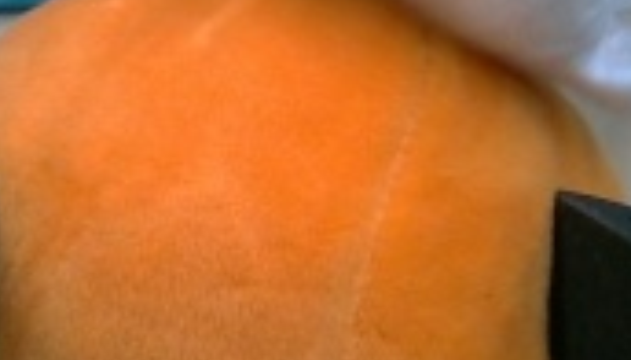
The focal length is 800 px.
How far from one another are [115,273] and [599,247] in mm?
51

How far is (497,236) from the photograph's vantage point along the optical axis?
3.53 inches

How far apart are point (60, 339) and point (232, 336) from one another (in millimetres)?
18

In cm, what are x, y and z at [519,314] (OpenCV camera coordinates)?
(2.2, 1.5, 9.0)

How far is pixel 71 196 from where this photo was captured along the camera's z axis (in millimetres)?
83

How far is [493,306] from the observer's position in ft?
0.29

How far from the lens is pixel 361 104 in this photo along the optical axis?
100 mm

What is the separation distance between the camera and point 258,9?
4.00 inches

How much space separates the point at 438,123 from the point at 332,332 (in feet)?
0.09

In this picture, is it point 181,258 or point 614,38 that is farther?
point 614,38

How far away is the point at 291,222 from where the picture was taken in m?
0.08

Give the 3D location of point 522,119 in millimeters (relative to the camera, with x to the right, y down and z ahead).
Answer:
(23, -7, 96)

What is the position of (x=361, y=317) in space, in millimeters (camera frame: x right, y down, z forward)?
(4, 14, 81)

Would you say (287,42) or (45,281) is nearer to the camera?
(45,281)

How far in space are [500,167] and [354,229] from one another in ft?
0.07

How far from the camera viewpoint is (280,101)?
0.09 metres

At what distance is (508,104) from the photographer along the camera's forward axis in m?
0.10

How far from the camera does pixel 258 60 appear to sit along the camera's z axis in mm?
89
